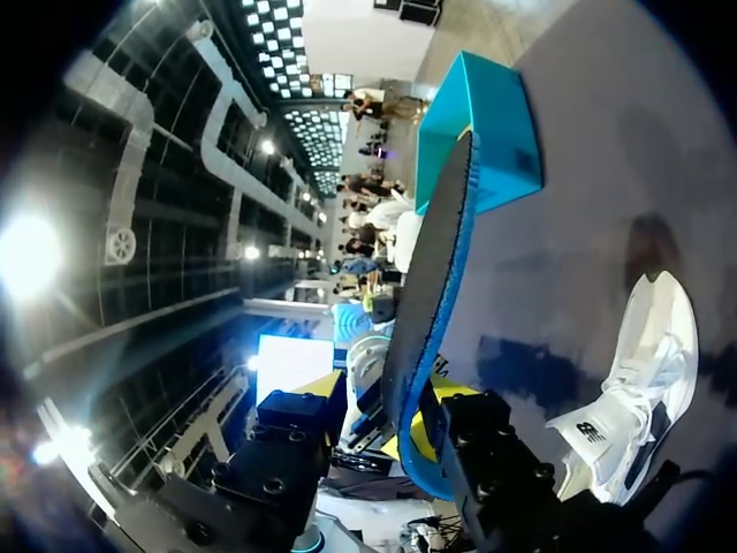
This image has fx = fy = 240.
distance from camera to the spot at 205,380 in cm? 424.8 centimeters
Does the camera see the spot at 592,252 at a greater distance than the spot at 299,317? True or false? False
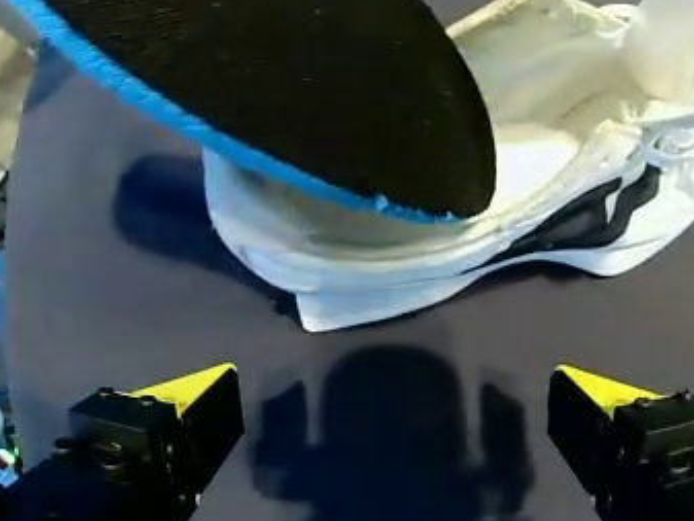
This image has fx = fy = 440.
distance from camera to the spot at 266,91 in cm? 6.4 centimeters
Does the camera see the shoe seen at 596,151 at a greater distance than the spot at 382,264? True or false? False
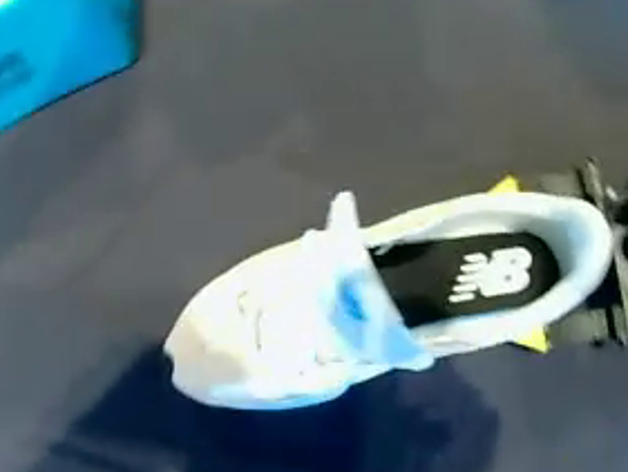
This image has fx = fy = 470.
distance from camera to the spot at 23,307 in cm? 36.8 centimeters
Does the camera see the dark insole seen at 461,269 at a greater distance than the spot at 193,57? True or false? False
